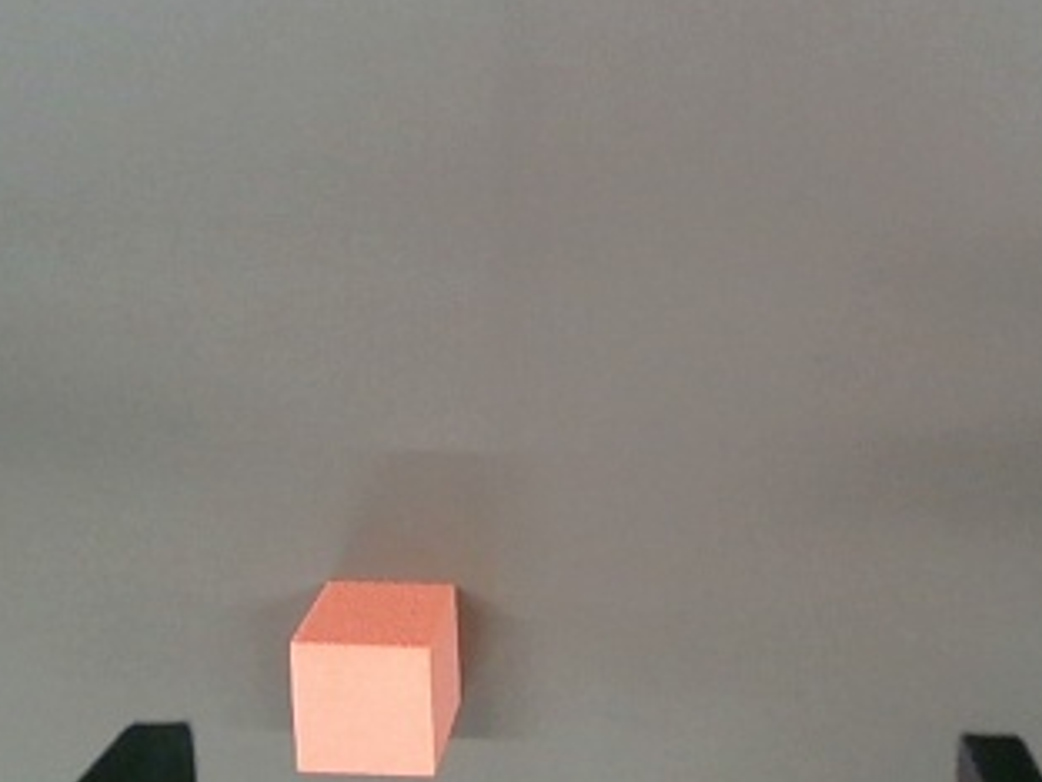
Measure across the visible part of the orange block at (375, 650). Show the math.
Real span: about 8.3 cm
Endpoints: (375, 583), (375, 773)
Span in the image = 773 - 583 = 190 px
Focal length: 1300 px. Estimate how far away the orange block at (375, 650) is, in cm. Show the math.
Depth = focal length * real span / span in the image = 1300 * 8.3 / 190 = 56.8 cm
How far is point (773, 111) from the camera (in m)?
0.543
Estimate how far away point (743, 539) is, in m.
0.595
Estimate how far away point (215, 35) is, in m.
0.538
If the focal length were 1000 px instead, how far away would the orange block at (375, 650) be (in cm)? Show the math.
Depth = focal length * real span / span in the image = 1000 * 8.3 / 190 = 43.7 cm
